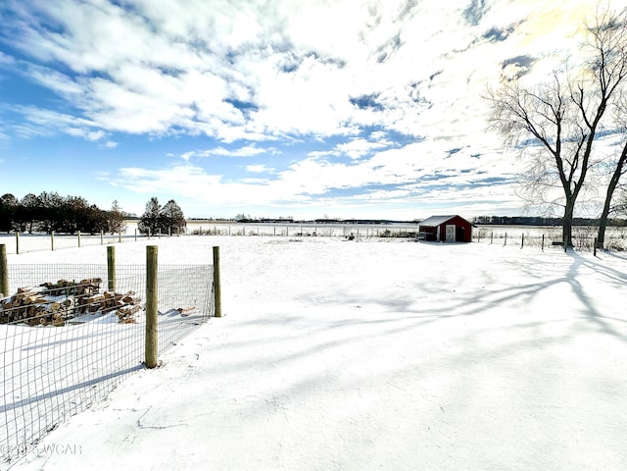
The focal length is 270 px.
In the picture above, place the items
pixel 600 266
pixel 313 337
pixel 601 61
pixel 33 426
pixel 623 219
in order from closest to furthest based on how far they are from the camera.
pixel 33 426 < pixel 313 337 < pixel 600 266 < pixel 601 61 < pixel 623 219

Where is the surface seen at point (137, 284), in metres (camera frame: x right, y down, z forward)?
(-4.91, 1.36, 7.43)

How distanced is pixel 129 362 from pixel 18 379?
3.41 feet

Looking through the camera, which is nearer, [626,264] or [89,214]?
[626,264]

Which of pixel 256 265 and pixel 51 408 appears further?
pixel 256 265

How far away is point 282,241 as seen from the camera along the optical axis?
81.7 ft

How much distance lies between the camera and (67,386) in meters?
2.88

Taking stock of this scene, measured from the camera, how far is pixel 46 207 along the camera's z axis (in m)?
29.7

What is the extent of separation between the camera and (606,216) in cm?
1798

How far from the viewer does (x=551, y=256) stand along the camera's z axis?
554 inches

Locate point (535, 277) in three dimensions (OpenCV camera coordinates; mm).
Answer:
(7079, 1328, 8477)

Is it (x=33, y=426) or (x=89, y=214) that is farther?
(x=89, y=214)

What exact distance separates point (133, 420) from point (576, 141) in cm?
2754

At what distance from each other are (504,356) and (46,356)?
5872 millimetres

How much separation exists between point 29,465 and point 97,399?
0.81 meters

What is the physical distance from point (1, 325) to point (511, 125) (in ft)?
86.5

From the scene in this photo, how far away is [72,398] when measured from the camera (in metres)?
2.67

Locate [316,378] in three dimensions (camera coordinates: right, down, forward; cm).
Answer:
(4, 155, 290)

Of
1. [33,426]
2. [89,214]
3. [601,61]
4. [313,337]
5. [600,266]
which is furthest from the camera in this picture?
[89,214]

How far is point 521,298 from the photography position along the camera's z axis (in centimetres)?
598

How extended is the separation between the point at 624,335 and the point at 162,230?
35818mm

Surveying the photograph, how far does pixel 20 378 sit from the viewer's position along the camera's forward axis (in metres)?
2.97

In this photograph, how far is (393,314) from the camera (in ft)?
16.6
